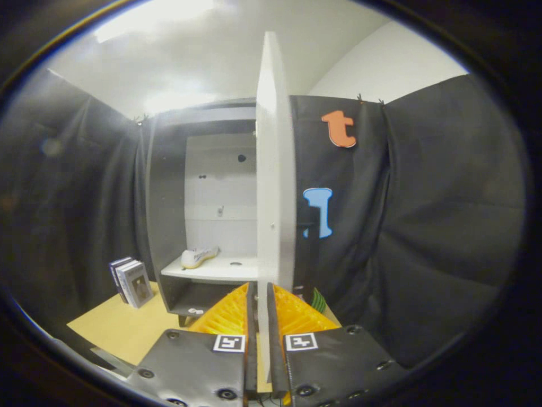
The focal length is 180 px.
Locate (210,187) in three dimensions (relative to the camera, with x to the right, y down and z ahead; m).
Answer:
(-0.265, -0.083, 0.780)

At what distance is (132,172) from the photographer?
95.8 centimetres

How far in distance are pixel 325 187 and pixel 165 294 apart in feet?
2.74

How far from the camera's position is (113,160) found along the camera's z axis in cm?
77.4

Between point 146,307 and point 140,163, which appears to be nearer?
point 146,307

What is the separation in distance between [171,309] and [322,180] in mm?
897

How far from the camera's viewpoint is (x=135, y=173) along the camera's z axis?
0.96 m

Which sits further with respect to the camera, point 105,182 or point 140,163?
point 140,163

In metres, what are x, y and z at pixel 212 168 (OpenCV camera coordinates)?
(-0.254, -0.180, 0.772)

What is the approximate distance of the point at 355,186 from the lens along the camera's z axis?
0.77m

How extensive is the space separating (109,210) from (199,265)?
72.2 cm

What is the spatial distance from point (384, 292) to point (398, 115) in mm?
975

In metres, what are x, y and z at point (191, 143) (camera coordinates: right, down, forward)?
(-0.358, -0.315, 0.747)

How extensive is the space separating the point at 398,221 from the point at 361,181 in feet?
0.86

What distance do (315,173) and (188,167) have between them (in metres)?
0.58

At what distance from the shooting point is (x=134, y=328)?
42.4 cm

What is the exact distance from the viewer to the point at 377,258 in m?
0.75

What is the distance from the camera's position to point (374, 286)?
76.2 centimetres

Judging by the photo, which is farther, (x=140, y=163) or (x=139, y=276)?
(x=140, y=163)

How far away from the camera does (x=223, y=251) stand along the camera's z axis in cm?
78.7

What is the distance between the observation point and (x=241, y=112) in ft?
1.47
